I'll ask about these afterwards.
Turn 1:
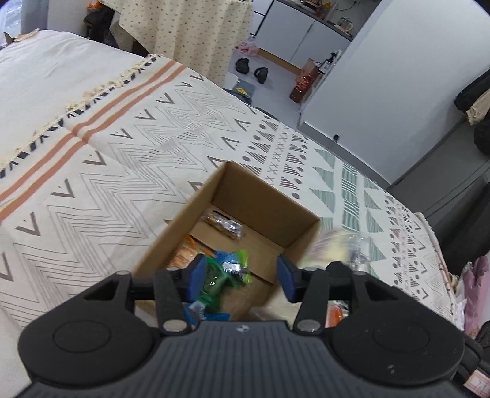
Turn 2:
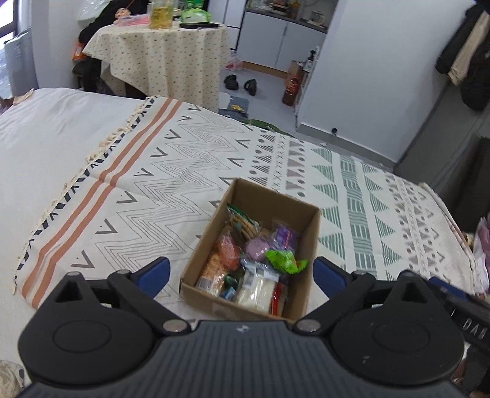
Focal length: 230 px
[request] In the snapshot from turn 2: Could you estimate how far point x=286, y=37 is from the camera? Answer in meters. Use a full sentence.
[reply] As far as I can tell, point x=286, y=37 is 2.004m from the camera.
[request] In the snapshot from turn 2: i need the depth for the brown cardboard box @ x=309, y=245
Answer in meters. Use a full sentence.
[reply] The range from the camera to the brown cardboard box @ x=309, y=245 is 0.337m.
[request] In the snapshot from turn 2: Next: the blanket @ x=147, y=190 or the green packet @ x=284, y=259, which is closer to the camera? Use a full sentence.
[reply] Of the blanket @ x=147, y=190 and the green packet @ x=284, y=259, the one in front from the camera's view is the green packet.
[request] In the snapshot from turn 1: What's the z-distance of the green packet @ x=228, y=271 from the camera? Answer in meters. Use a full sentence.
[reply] The z-distance from the camera to the green packet @ x=228, y=271 is 0.272m.
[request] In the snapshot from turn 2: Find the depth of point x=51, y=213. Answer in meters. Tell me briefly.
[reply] Along the camera's viewing axis, point x=51, y=213 is 0.346m out.
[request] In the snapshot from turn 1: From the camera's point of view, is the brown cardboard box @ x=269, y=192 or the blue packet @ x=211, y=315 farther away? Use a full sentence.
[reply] Between the blue packet @ x=211, y=315 and the brown cardboard box @ x=269, y=192, the one lying at greater depth is the brown cardboard box.
